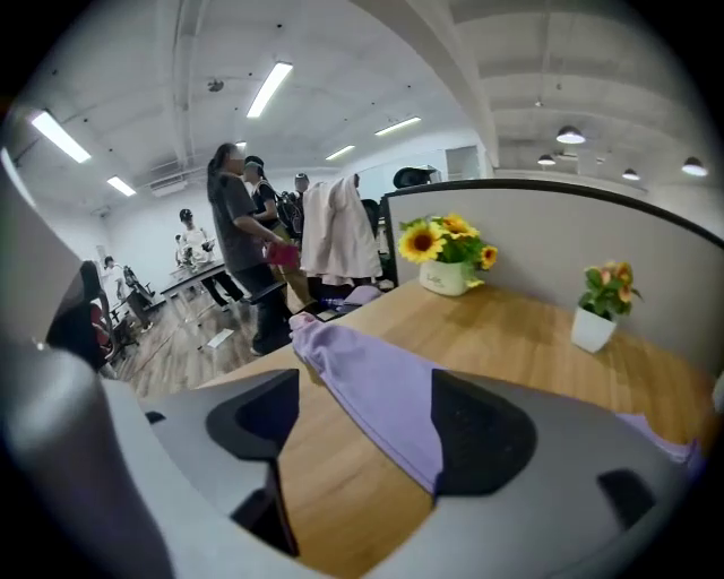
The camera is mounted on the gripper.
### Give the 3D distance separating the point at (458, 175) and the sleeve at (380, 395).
511.8 cm

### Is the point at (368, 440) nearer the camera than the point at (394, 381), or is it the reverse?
The point at (368, 440)

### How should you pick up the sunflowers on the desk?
Grip the white pot gently and keep it upright, rather than pulling on the flowers.

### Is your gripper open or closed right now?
It's open.

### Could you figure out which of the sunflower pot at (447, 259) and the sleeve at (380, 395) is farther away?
The sunflower pot

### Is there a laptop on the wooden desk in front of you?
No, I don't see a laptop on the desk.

